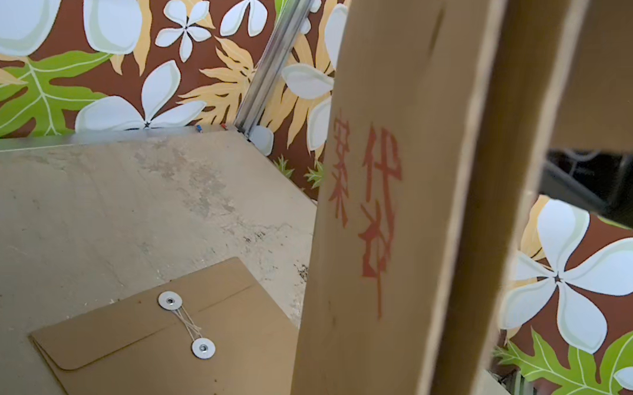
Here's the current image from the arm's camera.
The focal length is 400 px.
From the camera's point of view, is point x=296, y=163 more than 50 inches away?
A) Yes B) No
B

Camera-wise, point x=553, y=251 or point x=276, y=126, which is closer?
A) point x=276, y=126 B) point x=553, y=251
B

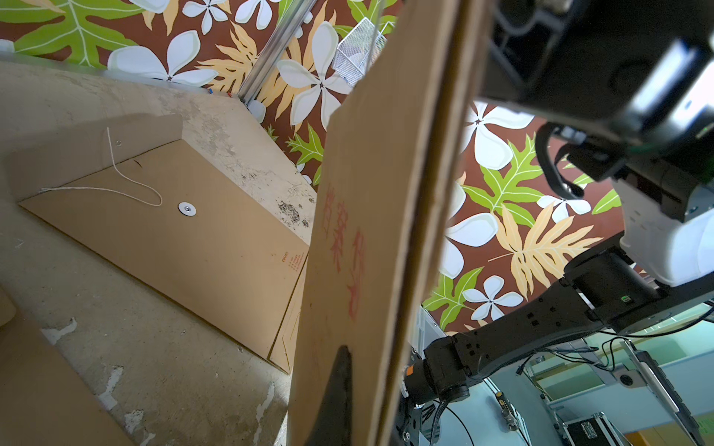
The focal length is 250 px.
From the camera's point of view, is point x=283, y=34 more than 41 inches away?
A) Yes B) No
B

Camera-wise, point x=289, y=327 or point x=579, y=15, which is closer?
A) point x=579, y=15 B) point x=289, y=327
A

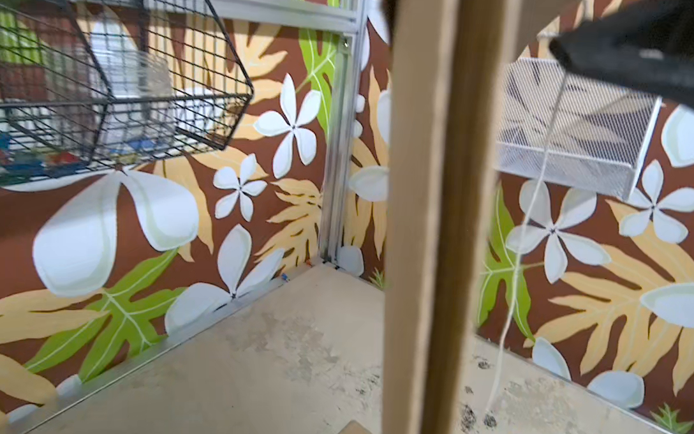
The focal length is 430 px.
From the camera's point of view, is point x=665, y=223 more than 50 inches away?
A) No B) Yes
A

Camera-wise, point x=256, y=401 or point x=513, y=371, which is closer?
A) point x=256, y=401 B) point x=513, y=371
A

